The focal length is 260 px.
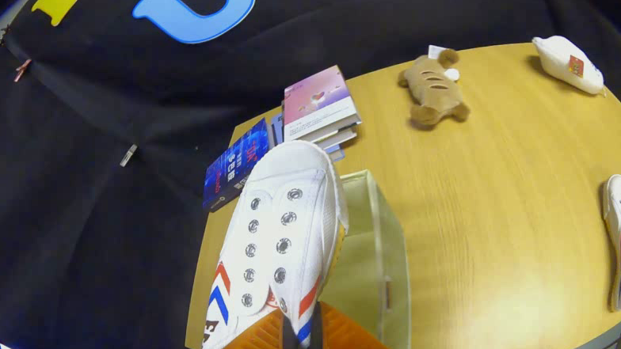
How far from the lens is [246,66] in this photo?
74.2 cm

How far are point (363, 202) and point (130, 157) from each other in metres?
0.993

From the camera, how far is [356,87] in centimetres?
72.0

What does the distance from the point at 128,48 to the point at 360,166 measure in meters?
0.839

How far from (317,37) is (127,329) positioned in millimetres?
1212

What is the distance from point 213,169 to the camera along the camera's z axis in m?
0.712

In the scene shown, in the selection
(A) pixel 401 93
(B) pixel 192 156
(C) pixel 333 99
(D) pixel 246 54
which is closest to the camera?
(C) pixel 333 99

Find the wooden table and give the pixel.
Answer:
(504, 225)

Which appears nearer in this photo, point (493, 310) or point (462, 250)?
point (493, 310)

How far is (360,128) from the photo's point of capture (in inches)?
23.02

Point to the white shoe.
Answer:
(278, 240)

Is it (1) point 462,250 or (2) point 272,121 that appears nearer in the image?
(1) point 462,250

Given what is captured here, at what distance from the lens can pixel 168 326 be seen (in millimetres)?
659

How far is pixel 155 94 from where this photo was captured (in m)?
0.796

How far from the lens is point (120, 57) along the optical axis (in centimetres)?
61.6

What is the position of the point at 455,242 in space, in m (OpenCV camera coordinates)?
(0.213, 0.107, 0.325)

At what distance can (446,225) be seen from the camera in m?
0.349

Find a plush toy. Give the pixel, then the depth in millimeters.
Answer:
[434,92], 447 millimeters

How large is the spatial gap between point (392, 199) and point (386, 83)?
1.356ft

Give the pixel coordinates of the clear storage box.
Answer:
[381, 256]

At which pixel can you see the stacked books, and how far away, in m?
[318,109], 0.531 m

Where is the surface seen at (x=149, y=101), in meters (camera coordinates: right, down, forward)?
(-0.605, -0.339, 0.821)
